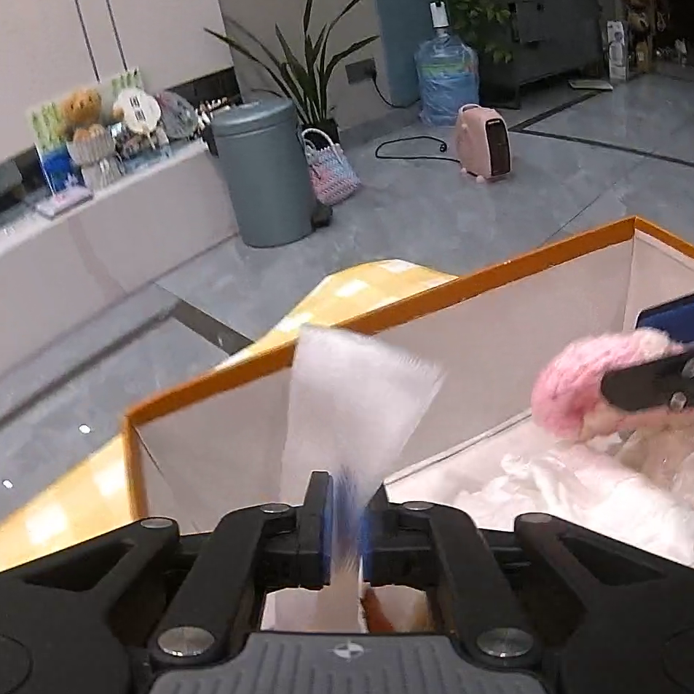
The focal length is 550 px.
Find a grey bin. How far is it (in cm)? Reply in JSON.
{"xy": [262, 151], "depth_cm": 138.0}
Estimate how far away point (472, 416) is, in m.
0.286
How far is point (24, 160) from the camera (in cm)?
134.3
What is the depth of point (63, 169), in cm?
140.6
